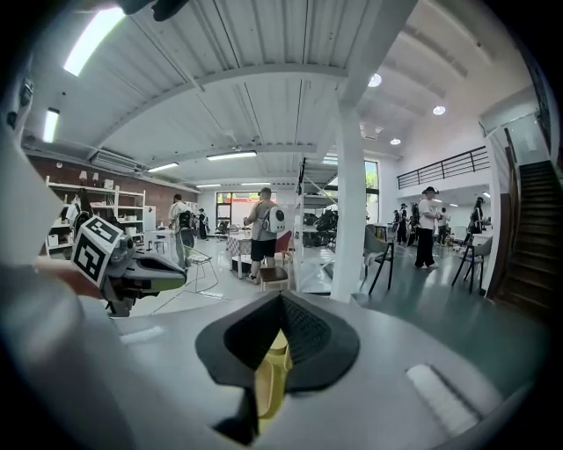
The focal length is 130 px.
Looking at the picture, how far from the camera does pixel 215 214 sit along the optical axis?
4694 mm

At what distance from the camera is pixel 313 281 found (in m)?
1.881

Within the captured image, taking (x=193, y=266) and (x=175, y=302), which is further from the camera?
(x=193, y=266)

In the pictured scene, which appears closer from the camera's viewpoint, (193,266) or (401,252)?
(193,266)

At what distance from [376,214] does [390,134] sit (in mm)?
3699

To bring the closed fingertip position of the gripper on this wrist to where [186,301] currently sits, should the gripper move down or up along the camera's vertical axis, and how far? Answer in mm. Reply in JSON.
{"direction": "down", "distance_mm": 974}

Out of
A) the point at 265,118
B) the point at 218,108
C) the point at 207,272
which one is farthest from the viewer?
the point at 207,272

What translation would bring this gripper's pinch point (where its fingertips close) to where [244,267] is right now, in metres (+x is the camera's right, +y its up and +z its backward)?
(-0.760, -0.796, -2.388)

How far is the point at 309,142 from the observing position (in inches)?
101.67

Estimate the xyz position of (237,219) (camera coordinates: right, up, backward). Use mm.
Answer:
(-1630, 196, -4658)

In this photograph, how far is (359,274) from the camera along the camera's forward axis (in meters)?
1.291

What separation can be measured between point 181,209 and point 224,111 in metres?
1.996

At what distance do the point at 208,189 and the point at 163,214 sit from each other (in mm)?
1952

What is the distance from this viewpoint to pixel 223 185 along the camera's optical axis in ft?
14.780

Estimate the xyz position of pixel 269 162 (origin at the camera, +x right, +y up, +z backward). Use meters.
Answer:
(-0.374, 1.756, -3.504)

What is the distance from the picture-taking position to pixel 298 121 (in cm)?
193.6

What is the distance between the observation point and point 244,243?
7.350 ft

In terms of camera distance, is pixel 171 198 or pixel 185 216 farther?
pixel 171 198

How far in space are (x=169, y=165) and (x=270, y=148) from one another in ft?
8.543

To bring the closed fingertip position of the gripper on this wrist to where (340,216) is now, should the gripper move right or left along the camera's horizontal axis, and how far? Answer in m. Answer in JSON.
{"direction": "right", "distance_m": 0.634}

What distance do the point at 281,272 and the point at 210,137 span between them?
113.71 inches

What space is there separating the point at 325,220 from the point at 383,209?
577.6 centimetres

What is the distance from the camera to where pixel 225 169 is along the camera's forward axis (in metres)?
3.850

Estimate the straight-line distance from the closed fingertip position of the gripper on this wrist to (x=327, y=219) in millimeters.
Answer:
1458

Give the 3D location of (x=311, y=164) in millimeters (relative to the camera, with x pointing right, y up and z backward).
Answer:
(361, 752, -1560)

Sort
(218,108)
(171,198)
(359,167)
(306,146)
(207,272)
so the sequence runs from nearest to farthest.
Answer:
(359,167) < (218,108) < (207,272) < (306,146) < (171,198)

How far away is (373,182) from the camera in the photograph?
5572 millimetres
